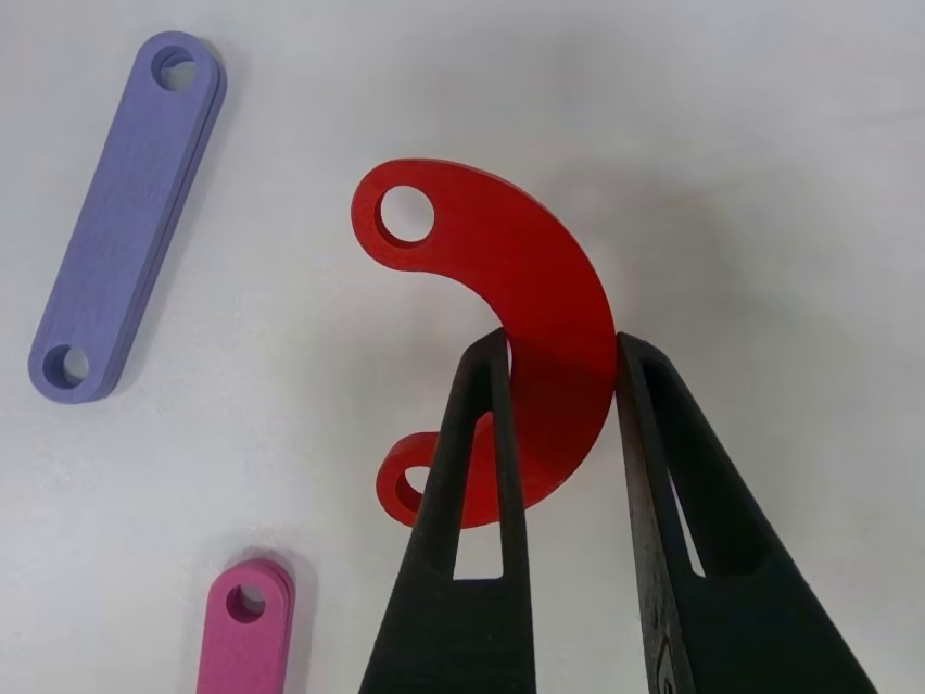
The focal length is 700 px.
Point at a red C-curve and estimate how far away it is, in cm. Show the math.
Position in the image: (521, 284)
Edge pixels: (416, 159), (594, 442)
Size in pixels = √((594 - 416)² + (442 - 159)²) = 334 px
Real size ≈ 5.9 cm
Distance = focal length · real size / size in pixels = 700 · 5.9 / 334 = 12.4 cm
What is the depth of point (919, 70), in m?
0.171
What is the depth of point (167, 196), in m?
0.157
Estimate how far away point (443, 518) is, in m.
0.090
